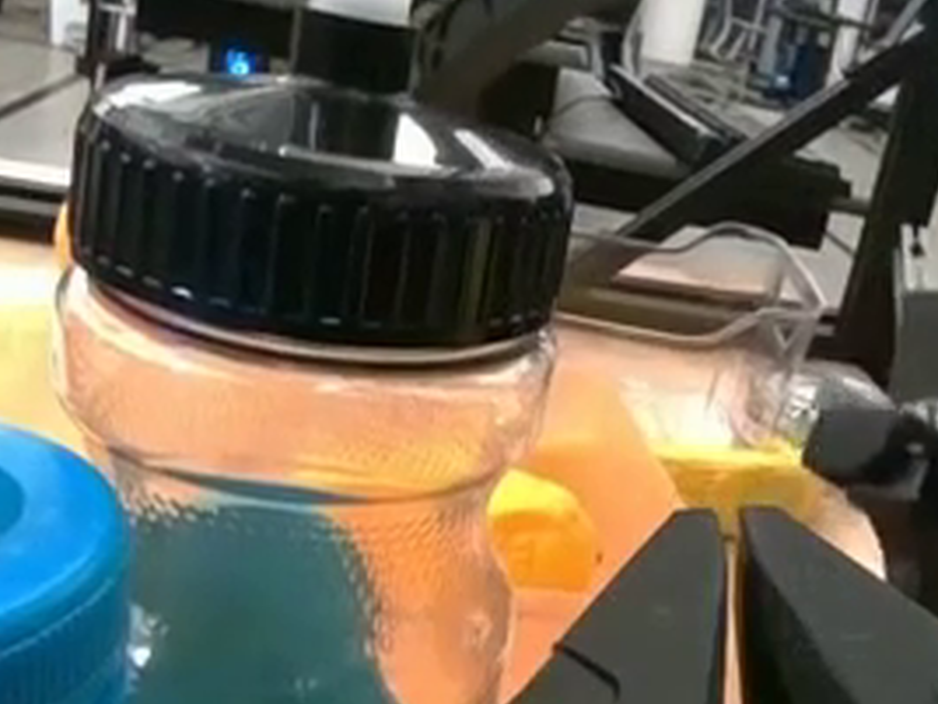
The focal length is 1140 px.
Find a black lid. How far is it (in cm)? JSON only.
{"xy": [295, 211], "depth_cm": 13.1}
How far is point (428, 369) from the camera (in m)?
0.15
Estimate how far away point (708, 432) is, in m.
0.65
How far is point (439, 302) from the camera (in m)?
0.14
